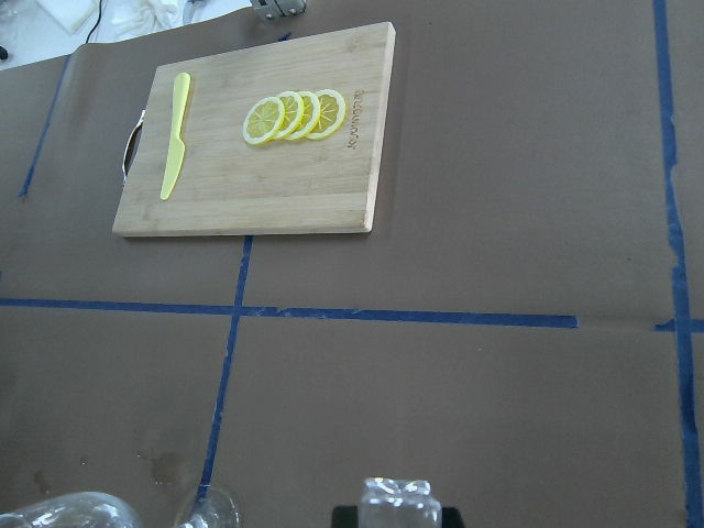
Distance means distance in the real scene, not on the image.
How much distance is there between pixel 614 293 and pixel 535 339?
71 millimetres

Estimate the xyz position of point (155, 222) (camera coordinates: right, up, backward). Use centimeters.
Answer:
(-22.9, 4.6, -59.0)

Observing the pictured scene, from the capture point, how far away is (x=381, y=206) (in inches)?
19.83

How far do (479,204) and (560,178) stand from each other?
7.2 cm

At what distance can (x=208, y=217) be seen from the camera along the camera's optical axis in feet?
1.845

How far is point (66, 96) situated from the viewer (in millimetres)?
768

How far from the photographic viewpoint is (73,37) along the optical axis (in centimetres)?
100.6

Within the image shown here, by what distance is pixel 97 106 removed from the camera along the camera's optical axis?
2.397ft

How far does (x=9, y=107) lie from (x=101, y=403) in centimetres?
56.0

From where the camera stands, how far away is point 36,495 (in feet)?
1.808

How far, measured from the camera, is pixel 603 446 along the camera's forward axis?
1.220 ft

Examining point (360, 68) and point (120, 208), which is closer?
point (360, 68)

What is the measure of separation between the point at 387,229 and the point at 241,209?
0.165 metres

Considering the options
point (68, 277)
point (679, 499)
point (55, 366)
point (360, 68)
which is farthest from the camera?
point (68, 277)

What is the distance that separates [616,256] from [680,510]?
0.186 meters

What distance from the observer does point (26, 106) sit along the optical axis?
802 millimetres

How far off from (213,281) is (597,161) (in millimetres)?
395

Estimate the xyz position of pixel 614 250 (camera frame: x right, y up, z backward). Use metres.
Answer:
(0.211, 0.010, -0.411)

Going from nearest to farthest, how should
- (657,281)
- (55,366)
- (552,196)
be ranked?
(657,281), (552,196), (55,366)

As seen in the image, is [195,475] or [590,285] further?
[195,475]

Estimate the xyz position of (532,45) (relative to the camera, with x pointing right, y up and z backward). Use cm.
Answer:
(17.5, 21.2, -49.6)

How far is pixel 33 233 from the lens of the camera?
695 millimetres

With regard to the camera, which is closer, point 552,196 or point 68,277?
point 552,196
